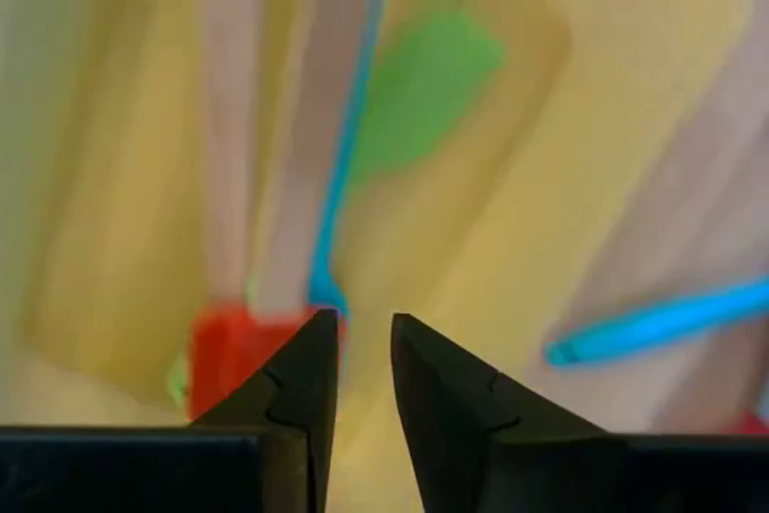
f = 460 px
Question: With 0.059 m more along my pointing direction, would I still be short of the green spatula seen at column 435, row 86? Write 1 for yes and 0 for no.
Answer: 1

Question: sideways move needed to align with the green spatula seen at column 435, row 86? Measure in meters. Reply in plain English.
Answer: 0.034 m to the right to line up with the green spatula seen at column 435, row 86.

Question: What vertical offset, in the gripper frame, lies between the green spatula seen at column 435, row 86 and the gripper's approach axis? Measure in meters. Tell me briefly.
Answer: Target offset 0.058 m up.

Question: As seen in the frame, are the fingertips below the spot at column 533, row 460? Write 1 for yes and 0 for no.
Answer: 0.

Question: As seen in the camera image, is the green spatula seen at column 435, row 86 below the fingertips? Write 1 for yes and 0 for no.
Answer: 0.

